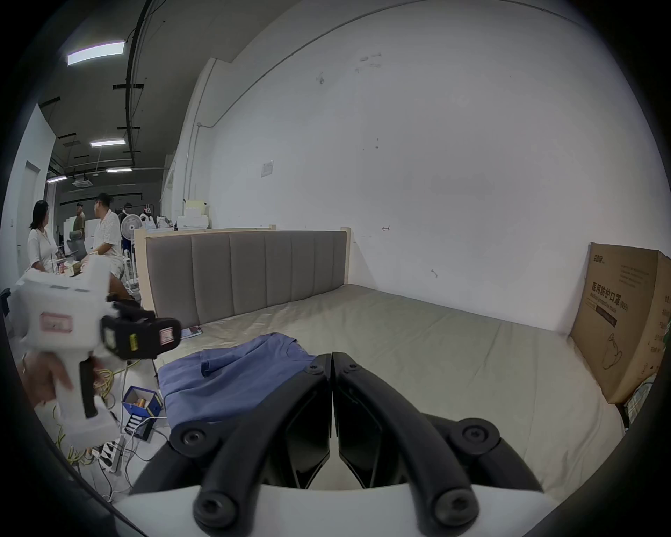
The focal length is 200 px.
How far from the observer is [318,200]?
1493 millimetres

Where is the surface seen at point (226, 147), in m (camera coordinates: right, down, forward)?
(-1.922, -2.148, 2.725)

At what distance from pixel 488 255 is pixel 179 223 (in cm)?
416.2

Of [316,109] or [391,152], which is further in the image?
[316,109]

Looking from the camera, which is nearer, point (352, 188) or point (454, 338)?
point (454, 338)

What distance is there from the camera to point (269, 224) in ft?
6.44

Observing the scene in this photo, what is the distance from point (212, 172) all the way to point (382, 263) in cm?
395.7

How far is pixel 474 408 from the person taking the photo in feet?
1.04

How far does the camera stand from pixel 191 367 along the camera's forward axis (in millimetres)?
398

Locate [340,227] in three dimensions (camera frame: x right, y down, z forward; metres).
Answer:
(0.036, -0.296, 1.401)

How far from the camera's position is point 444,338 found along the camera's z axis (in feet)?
2.14

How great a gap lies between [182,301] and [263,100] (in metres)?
2.78

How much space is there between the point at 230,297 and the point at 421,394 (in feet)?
2.47

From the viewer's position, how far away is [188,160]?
320.5cm

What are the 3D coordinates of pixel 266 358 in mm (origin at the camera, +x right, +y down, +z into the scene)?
(-201, 258, 519)

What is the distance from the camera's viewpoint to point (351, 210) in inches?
51.98

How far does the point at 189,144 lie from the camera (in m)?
3.09

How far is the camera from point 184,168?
3.21m

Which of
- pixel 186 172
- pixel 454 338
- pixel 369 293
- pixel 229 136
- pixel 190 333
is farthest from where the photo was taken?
pixel 186 172

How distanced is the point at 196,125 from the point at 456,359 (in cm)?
568.1

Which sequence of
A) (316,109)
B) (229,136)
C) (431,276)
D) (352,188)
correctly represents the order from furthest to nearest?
(229,136)
(316,109)
(352,188)
(431,276)

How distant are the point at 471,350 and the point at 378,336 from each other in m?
0.35
